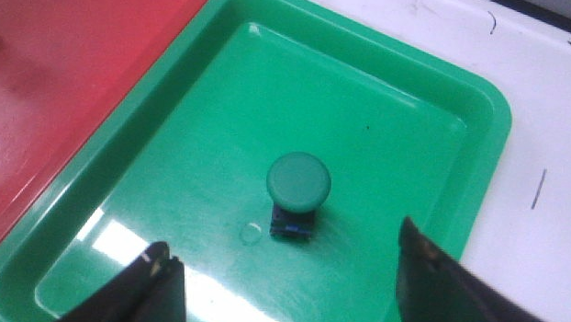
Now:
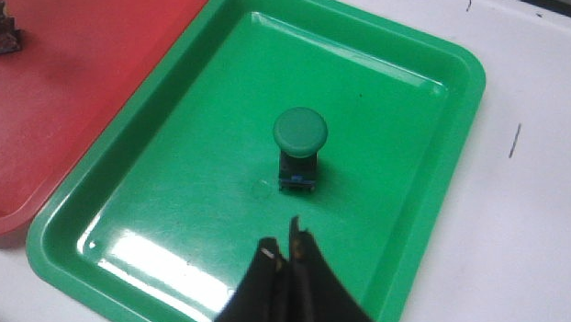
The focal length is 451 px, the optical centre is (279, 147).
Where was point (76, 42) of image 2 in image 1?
[49, 48]
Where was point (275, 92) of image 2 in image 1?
[272, 118]
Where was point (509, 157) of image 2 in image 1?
[532, 209]
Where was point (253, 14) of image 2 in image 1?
[251, 25]
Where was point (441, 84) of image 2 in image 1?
[459, 119]
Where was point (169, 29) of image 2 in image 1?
[154, 40]
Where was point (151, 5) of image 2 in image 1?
[136, 9]
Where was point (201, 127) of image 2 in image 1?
[186, 155]
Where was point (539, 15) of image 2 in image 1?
[570, 42]
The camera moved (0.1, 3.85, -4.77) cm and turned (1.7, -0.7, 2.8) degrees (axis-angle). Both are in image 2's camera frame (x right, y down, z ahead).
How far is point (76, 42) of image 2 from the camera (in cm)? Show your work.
In image 1: (49, 48)
Lens distortion: small
With the camera's turn undone = (49, 48) rotated by (-1.7, 0.7, -2.8) degrees = (53, 74)
Parallax in y = 74 - 42 = 32 px
Pixels from centre = 74 - 147 = -73 px
Depth = (focal length * move down - pixels from centre * move ahead) / parallax = (451 * 3.85 - (-73) * (-4.77)) / 32 = (1736.35 - 348.21) / 32 = 1388.14 / 32 = 43.4 cm
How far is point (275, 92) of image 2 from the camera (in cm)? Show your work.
In image 1: (272, 118)
Lens distortion: small
With the camera's turn undone = (272, 118) rotated by (-1.7, 0.7, -2.8) degrees = (276, 132)
Parallax in y = 132 - 92 = 40 px
Pixels from centre = 132 - 147 = -15 px
Depth = (focal length * move down - pixels from centre * move ahead) / parallax = (451 * 3.85 - (-15) * (-4.77)) / 40 = (1736.35 - 71.55) / 40 = 1664.8 / 40 = 41.6 cm
